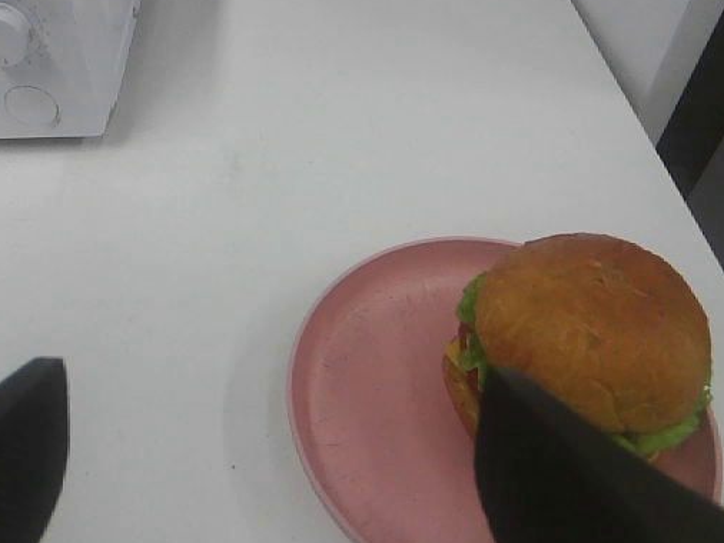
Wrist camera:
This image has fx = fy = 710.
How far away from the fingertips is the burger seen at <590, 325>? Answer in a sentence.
The gap between the jaw tips and the burger seen at <590, 325> is about 22.3 cm.
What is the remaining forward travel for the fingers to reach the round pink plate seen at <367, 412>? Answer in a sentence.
Only counting the approach direction, the round pink plate seen at <367, 412> is forward of the fingertip plane by 21.6 cm.
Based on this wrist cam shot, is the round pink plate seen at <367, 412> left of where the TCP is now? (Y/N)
N.
